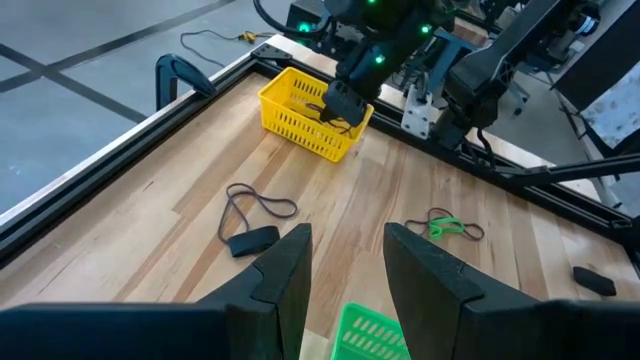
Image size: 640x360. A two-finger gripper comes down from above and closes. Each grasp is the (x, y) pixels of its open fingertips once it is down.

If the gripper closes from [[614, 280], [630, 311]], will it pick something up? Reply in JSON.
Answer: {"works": false, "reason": "misses"}

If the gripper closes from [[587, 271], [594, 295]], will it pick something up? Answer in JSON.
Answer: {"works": true}

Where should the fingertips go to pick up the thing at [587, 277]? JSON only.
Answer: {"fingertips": [[564, 265], [618, 297]]}

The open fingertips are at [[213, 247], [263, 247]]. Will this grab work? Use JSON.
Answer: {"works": false, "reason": "finger_hits_object"}

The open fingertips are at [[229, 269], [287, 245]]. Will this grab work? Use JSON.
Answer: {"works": false, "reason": "slips"}

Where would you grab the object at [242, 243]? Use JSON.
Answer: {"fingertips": [[248, 228], [259, 261]]}

